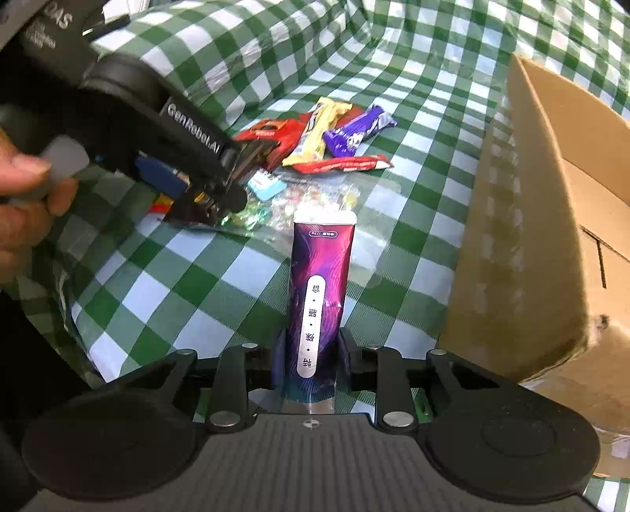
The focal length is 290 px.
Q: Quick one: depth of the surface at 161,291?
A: About 198 mm from the camera.
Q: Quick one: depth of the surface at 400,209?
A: About 243 mm from the camera.
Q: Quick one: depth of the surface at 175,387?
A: About 65 mm from the camera.
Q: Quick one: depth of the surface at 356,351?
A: About 98 mm from the camera.
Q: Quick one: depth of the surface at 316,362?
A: About 124 mm from the camera.
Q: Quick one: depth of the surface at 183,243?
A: About 221 mm from the camera.
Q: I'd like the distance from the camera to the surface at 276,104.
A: The surface at 276,104 sits about 351 mm away.
